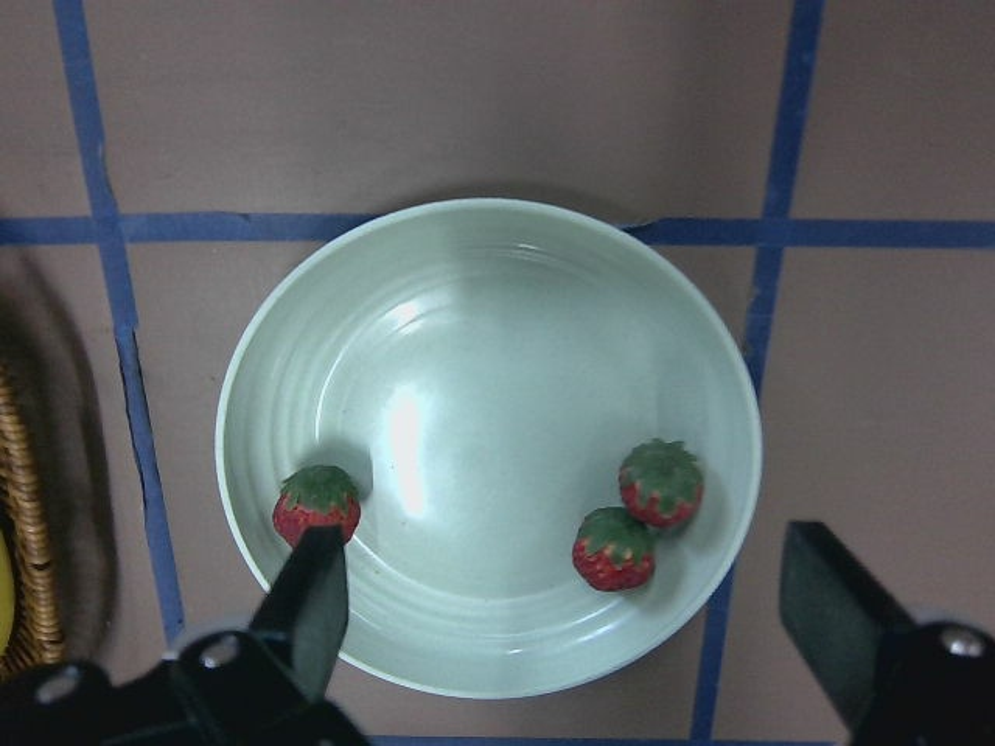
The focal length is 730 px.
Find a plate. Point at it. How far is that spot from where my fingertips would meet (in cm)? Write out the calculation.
Where the fingertips would meet: at (562, 546), depth: about 15.9 cm
Plate: at (474, 353), depth: about 26.4 cm
Forward = object depth - fingertip depth = 26.4 - 15.9 = 10.5 cm
Right of the fingertips: about -2.4 cm
Down from the fingertips: about -4.5 cm
Distance = sqrt(forward^2 + right^2 + down^2) = sqrt(10.5^2 + (-2.4)^2 + (-4.5)^2) = 11.7 cm
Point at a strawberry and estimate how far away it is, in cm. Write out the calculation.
Position in the image: (613, 544)
Edges: (613, 507), (613, 589)
Size in pixels = 589 - 507 = 82 px
Physical size: about 3.0 cm
Distance from the camera = focal length * physical size / size in pixels = 730 * 3.0 / 82 = 26.7 cm
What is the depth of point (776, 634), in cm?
30.9
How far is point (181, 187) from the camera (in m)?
0.250
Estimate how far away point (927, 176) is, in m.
0.247
